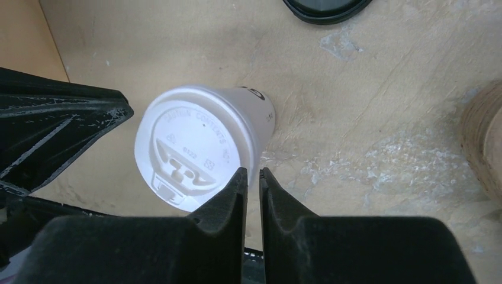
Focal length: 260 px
Prompt: Side offset from my fingertips to the black lid @ <319, 12>?
(A) 5.3 centimeters left (B) 5.3 centimeters right
Response: (B) 5.3 centimeters right

Prompt: Would you say the white-lidded cup is left or right of the gripper?
(A) right (B) left
Response: (B) left

Prompt: Which way is the white lid @ <187, 157> from the gripper, left or right?
(A) left (B) right
Response: (A) left

Prompt: In the approach direction, what's the distance between the fingertips and the white lid @ <187, 157>?
(A) 17.6 centimeters (B) 8.2 centimeters (C) 1.8 centimeters (D) 3.8 centimeters
Response: (C) 1.8 centimeters

Prompt: Distance the end effector must still advance to come level with the white-lidded cup?
(A) 2.4 centimeters (B) 5.0 centimeters
Response: (A) 2.4 centimeters

Prompt: find the forward offset of the black lid @ <319, 12> from the fingertips along the gripper's axis
(A) 12.8 centimeters (B) 7.8 centimeters (C) 4.7 centimeters (D) 21.1 centimeters
Response: (A) 12.8 centimeters

